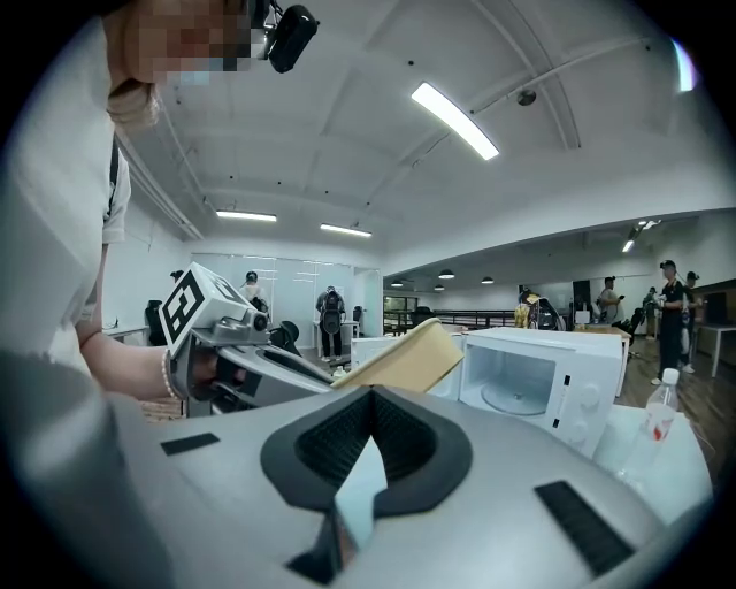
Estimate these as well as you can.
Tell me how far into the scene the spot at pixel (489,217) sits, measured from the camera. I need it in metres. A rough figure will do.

Approximately 2.6 metres.

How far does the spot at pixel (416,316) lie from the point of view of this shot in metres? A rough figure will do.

3.6 metres.

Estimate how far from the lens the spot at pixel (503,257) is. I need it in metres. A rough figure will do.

It's roughly 4.1 metres from the lens.

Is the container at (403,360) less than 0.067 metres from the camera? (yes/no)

No.

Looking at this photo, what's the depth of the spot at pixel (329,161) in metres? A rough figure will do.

2.6 metres or so.

